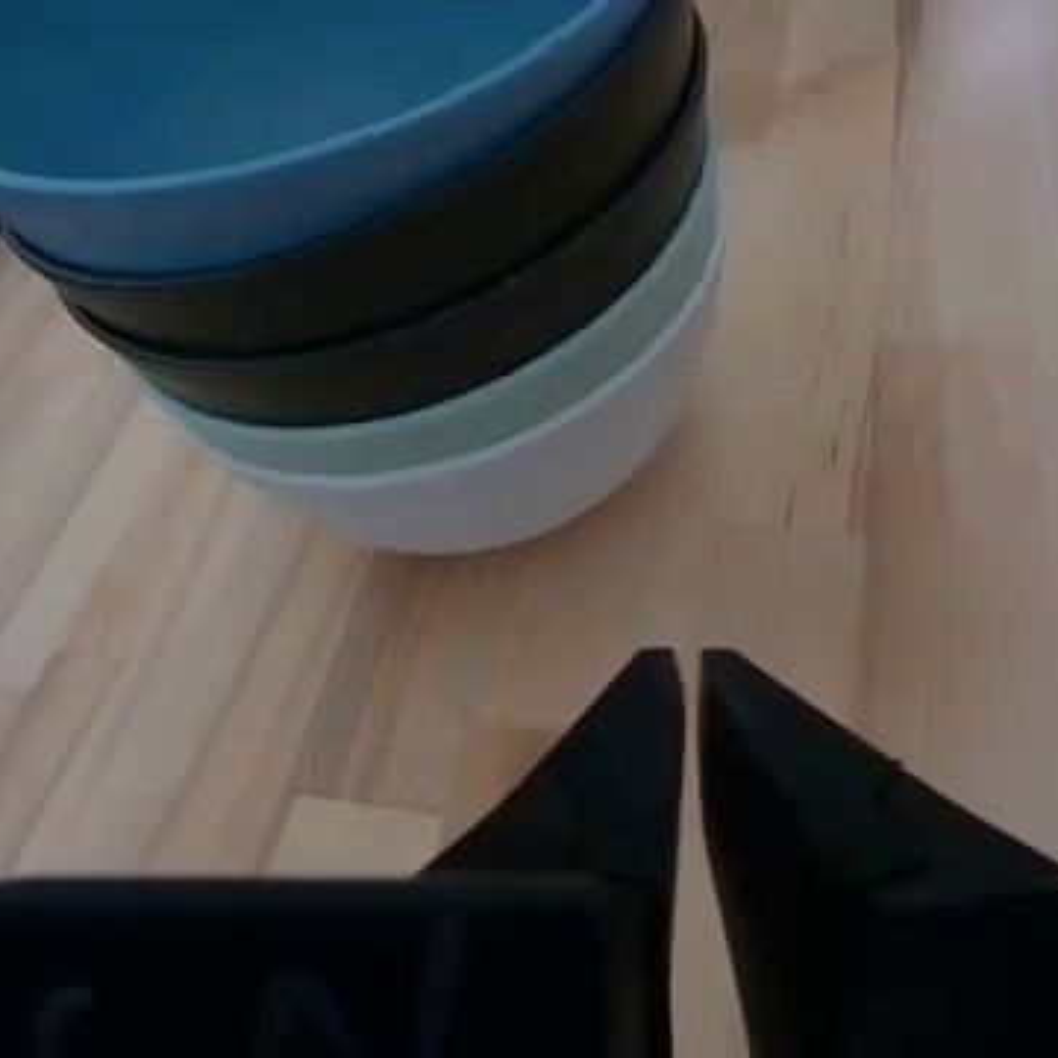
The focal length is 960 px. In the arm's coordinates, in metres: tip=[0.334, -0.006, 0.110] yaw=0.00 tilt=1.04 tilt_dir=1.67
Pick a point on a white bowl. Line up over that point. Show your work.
White bowl: at (474, 501)
Going straight down, the gripper lands at: (760, 982)
Offset right in the image ≈ -0.051 m
Offset up in the image ≈ 0.083 m
Image right, in the arm's axes = (cos(yaw), sin(yaw)) = (cos(0.00), sin(0.00)) = (1.000, 0.000)
Image up, in the arm's axes = (-sin(yaw), cos(yaw)) = (0.000, 1.000)
Move = offset right × image right + offset up × image up = -0.051 × (1.000, 0.000) + 0.083 × (0.000, 1.000) = (-0.051, 0.083) m
Goal = tip + move = (0.334, -0.006) + (-0.051, 0.083) = (0.283, 0.077) m
Distance to move = √((-0.051)² + 0.083²) = 0.097 m
Lined up before moving (within 0.02 m)? 0.097 ≥ 0.02, so no
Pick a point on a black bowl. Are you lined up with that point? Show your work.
Black bowl: at (368, 277)
Going straight down, the gripper lands at: (760, 982)
Offset right in the image ≈ -0.050 m
Offset up in the image ≈ 0.078 m
Image right, in the arm's axes = (cos(yaw), sin(yaw)) = (cos(0.00), sin(0.00)) = (1.000, 0.000)
Image up, in the arm's axes = (-sin(yaw), cos(yaw)) = (0.000, 1.000)
Move = offset right × image right + offset up × image up = -0.050 × (1.000, 0.000) + 0.078 × (0.000, 1.000) = (-0.050, 0.078) m
Goal = tip + move = (0.334, -0.006) + (-0.050, 0.078) = (0.284, 0.072) m
Distance to move = √((-0.050)² + 0.078²) = 0.093 m
Lined up (within 0.02 m)? 0.093 ≥ 0.02, so no
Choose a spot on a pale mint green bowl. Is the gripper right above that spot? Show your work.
Pale mint green bowl: at (454, 427)
Going straight down, the gripper lands at: (760, 982)
Offset right in the image ≈ -0.048 m
Offset up in the image ≈ 0.082 m
Image right, in the arm's axes = (cos(yaw), sin(yaw)) = (cos(0.00), sin(0.00)) = (1.000, 0.000)
Image up, in the arm's axes = (-sin(yaw), cos(yaw)) = (0.000, 1.000)
Move = offset right × image right + offset up × image up = -0.048 × (1.000, 0.000) + 0.082 × (0.000, 1.000) = (-0.048, 0.082) m
Goal = tip + move = (0.334, -0.006) + (-0.048, 0.082) = (0.286, 0.076) m
Distance to move = √((-0.048)² + 0.082²) = 0.095 m
Lined up (within 0.02 m)? 0.095 ≥ 0.02, so no
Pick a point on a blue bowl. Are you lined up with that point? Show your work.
Blue bowl: at (180, 133)
Going straight down, the gripper lands at: (760, 982)
Offset right in the image ≈ -0.119 m
Offset up in the image ≈ 0.168 m
Image right, in the arm's axes = (cos(yaw), sin(yaw)) = (cos(0.00), sin(0.00)) = (1.000, 0.000)
Image up, in the arm's axes = (-sin(yaw), cos(yaw)) = (0.000, 1.000)
Move = offset right × image right + offset up × image up = -0.119 × (1.000, 0.000) + 0.168 × (0.000, 1.000) = (-0.119, 0.168) m
Goal = tip + move = (0.334, -0.006) + (-0.119, 0.168) = (0.215, 0.162) m
Distance to move = √((-0.119)² + 0.168²) = 0.206 m
Lined up (within 0.02 m)? 0.206 ≥ 0.02, so no
